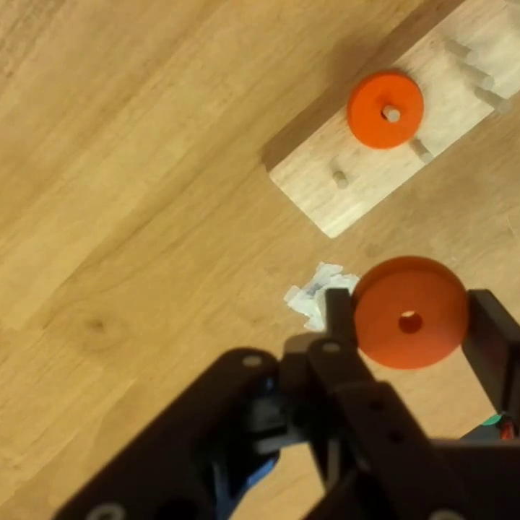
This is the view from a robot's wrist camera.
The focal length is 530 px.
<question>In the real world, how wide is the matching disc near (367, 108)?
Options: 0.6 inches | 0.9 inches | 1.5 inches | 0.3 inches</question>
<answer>1.5 inches</answer>
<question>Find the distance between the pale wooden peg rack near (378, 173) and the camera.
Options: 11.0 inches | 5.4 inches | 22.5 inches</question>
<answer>11.0 inches</answer>
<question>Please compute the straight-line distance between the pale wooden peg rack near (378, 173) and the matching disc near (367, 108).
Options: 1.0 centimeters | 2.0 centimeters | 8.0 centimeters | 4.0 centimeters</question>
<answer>4.0 centimeters</answer>
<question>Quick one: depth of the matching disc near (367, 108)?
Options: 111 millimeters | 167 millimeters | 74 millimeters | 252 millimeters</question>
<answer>252 millimeters</answer>
